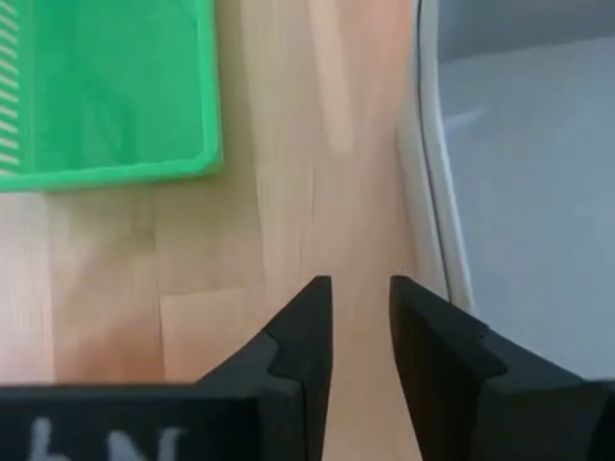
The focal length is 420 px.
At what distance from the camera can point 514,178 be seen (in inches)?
6.71

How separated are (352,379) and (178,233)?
0.098 m

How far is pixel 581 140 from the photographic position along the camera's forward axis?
0.171m

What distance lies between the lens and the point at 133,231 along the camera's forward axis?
18.7 centimetres

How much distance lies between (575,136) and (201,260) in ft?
0.558

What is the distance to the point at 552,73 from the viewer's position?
0.176 metres

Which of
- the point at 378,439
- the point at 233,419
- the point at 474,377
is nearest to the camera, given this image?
the point at 233,419

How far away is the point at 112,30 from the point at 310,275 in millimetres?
150

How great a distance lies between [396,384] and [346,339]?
0.028 m

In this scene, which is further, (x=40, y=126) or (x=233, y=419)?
(x=40, y=126)

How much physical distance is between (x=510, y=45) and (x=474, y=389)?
168mm

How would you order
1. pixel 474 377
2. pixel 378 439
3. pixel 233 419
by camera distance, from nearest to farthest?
pixel 233 419
pixel 474 377
pixel 378 439

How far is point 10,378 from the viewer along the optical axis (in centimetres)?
18.0

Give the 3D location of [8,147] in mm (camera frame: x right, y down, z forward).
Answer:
(-127, -35, 182)

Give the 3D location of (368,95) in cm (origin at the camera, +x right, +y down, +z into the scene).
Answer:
(2.8, -6.3, 19.2)

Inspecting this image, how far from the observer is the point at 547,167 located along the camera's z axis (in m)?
0.171

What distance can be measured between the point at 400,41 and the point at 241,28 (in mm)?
76

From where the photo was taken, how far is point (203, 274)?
183 millimetres

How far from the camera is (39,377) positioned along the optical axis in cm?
18.0

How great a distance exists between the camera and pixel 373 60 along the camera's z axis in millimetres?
194

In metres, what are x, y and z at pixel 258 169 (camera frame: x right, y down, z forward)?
(-0.022, -0.027, 0.189)

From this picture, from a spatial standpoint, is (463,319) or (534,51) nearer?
(463,319)

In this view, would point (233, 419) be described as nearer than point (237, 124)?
Yes
